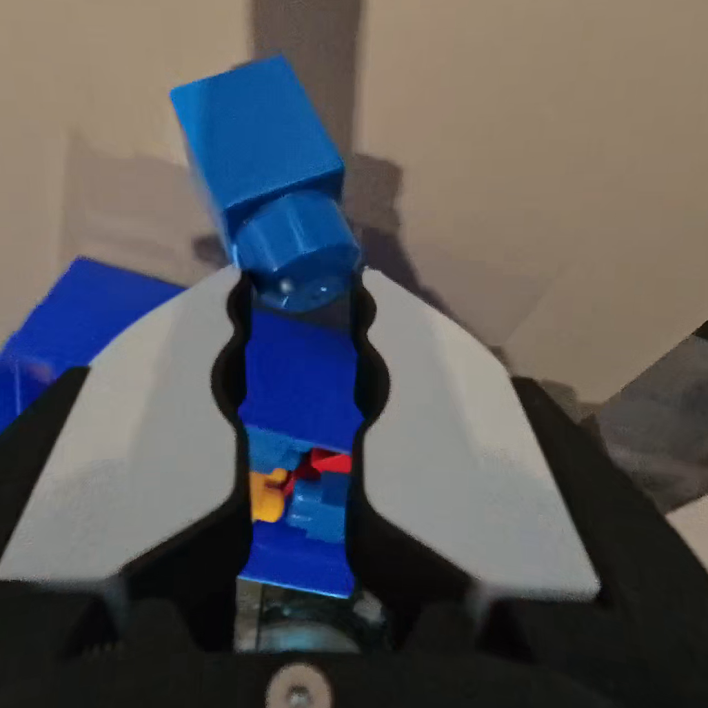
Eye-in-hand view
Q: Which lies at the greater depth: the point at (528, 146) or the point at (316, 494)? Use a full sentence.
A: Comparing the point at (316, 494) and the point at (528, 146), the more distant object is the point at (316, 494).
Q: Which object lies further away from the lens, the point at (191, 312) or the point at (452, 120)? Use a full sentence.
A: In terms of distance to the camera, between the point at (191, 312) and the point at (452, 120) the larger belongs to the point at (452, 120).
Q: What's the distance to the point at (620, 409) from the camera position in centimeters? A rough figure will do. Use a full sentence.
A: The range from the camera to the point at (620, 409) is 170 centimeters.
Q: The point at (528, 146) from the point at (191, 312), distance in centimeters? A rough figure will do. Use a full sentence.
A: The segment joining the point at (528, 146) and the point at (191, 312) has a length of 24 centimeters.
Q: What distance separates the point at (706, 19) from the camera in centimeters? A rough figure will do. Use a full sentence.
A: As far as I can tell, the point at (706, 19) is 24 centimeters from the camera.
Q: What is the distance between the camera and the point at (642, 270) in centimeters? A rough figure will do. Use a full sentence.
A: Seen from the camera, the point at (642, 270) lies at a depth of 35 centimeters.
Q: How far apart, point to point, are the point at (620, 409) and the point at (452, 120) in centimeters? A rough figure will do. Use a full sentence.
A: A string stretched from the point at (620, 409) to the point at (452, 120) would measure 162 centimeters.
